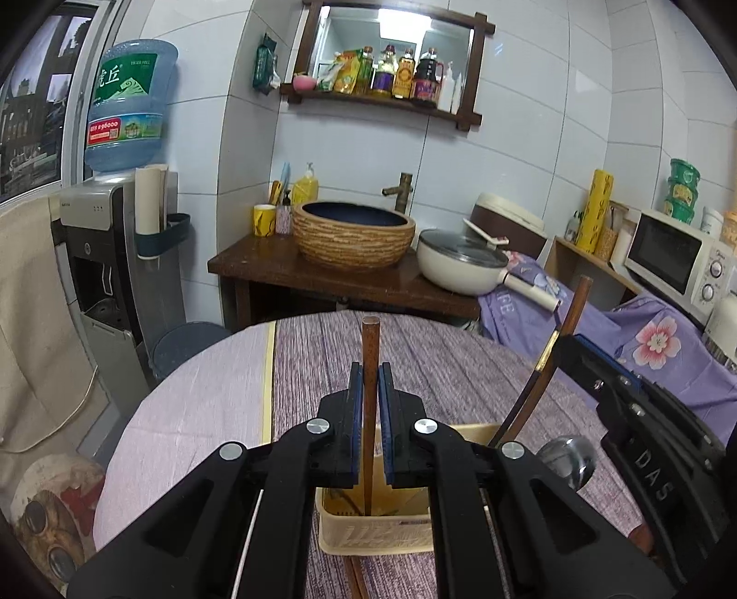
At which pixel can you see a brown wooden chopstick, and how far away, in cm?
(370,369), 11.6 cm

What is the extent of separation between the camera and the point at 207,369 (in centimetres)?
37.1

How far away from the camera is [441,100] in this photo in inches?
31.80

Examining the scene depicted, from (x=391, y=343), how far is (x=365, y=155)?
79.0cm

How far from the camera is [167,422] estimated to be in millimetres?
272

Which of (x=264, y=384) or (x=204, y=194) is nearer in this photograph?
(x=264, y=384)

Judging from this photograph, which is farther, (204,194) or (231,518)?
(204,194)

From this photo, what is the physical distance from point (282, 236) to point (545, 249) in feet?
3.744

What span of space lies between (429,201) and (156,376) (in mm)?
1147

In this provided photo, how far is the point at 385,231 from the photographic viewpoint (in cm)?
72.1

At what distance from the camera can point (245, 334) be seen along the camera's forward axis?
464mm

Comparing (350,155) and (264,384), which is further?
(350,155)

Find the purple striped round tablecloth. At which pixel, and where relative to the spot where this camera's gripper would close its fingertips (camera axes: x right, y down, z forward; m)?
(323, 360), offset (-0.073, 0.065, 0.315)

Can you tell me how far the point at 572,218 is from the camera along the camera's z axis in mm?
1021

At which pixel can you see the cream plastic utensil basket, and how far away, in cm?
(376,535), 14.2 cm

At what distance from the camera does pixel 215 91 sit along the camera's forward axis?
54.9cm

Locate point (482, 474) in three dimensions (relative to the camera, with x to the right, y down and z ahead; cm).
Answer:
(3.1, 4.8, 6.2)

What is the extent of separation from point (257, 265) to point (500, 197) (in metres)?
0.814

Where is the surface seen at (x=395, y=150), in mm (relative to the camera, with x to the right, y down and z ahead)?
(105, -563, 981)

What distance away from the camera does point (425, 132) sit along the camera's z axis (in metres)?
0.940
